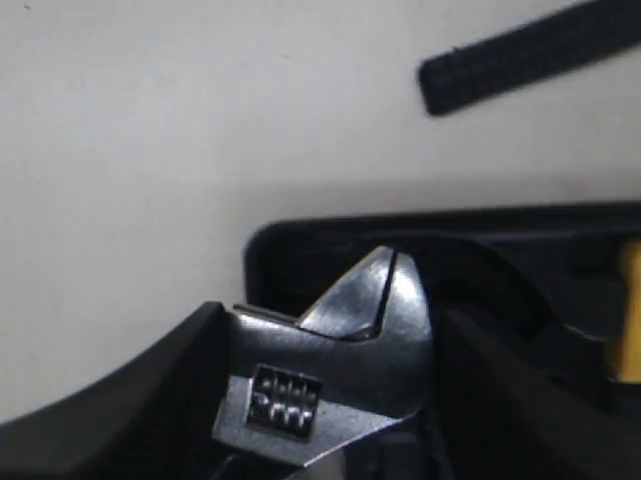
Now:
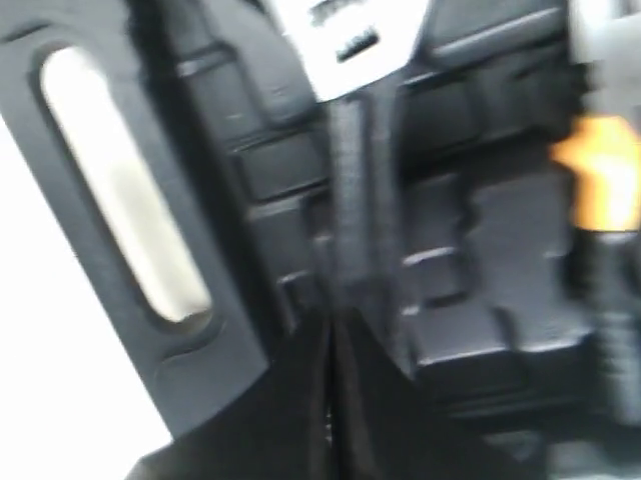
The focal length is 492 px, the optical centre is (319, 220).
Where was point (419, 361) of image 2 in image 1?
out of view
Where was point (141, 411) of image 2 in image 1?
out of view
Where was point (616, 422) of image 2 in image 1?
out of view
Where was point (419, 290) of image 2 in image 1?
out of view
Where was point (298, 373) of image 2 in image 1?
on the gripper
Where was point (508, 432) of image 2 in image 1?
out of view
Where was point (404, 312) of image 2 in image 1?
out of view
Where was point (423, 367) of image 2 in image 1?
out of view
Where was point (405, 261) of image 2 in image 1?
out of view
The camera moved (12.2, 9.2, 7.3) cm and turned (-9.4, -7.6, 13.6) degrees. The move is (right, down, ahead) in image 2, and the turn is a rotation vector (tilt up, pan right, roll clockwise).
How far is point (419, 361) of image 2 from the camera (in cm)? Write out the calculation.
In image 1: out of view, so can't triangulate
Estimated depth ~ 15.6 cm
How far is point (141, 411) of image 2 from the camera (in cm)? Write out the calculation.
In image 1: out of view, so can't triangulate
Estimated depth ~ 20.2 cm
